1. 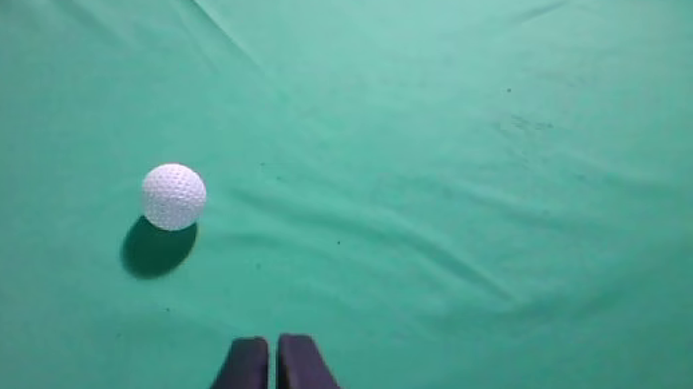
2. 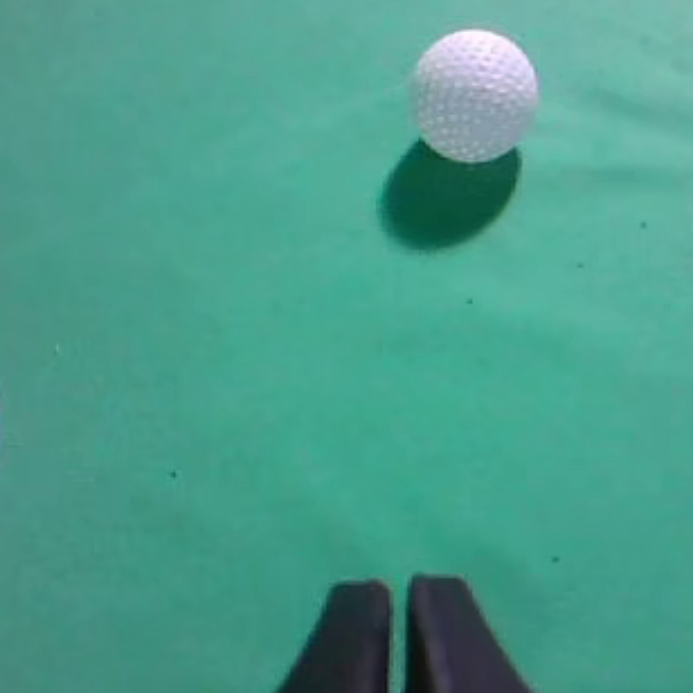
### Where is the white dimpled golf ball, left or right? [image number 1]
left

